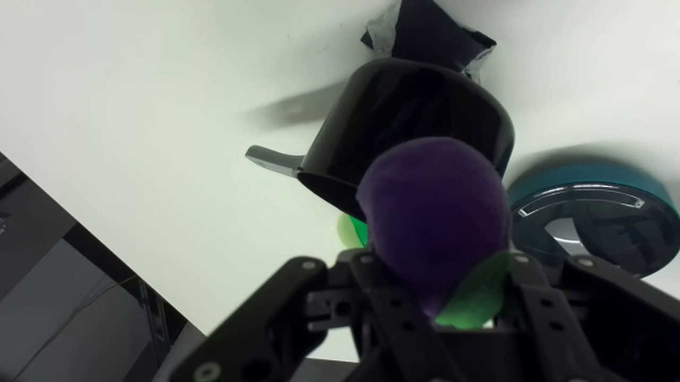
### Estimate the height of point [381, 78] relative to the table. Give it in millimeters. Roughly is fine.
approximately 72mm

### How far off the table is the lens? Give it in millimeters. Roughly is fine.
approximately 253mm

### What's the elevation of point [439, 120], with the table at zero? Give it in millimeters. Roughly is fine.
approximately 87mm

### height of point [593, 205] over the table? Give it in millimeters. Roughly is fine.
approximately 32mm

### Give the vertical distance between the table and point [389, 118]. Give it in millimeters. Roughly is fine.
approximately 91mm

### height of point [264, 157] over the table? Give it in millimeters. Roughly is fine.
approximately 73mm

